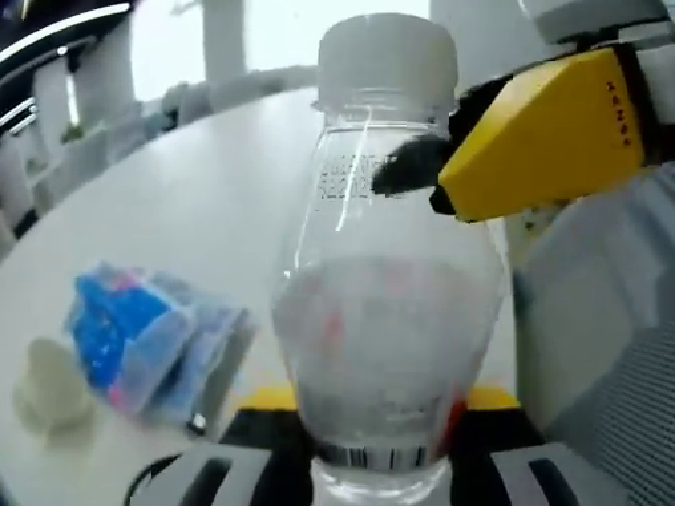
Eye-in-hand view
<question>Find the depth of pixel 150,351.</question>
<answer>15 cm</answer>
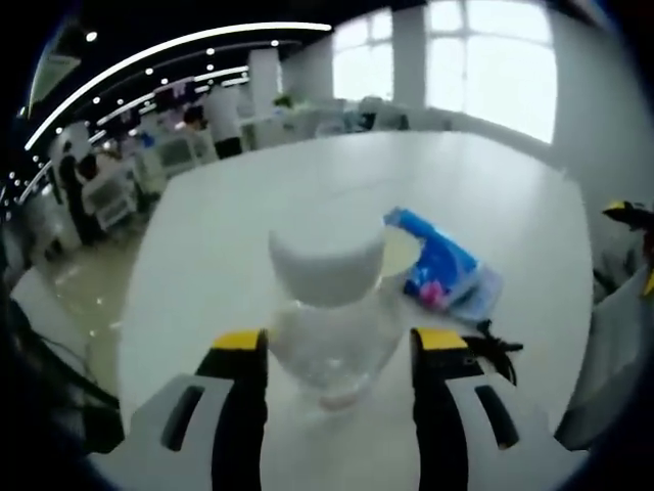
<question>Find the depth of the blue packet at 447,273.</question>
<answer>22 cm</answer>
